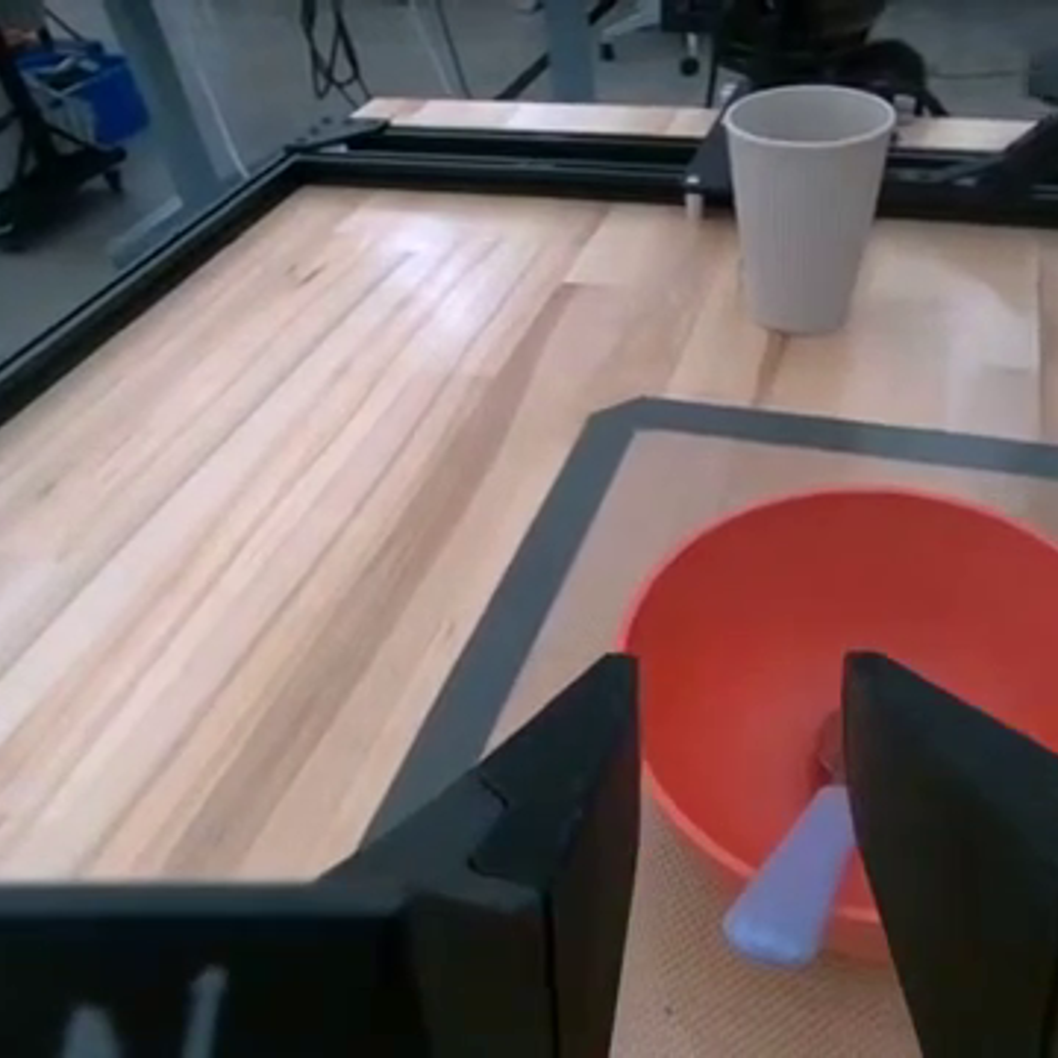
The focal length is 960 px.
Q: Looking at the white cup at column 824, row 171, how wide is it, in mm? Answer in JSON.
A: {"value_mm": 70}
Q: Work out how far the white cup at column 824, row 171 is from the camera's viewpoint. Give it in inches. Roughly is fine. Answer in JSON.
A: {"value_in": 18}
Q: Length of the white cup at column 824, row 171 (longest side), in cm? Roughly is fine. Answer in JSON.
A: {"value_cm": 13}
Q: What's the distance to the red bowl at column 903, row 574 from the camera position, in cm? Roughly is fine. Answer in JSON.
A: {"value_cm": 33}
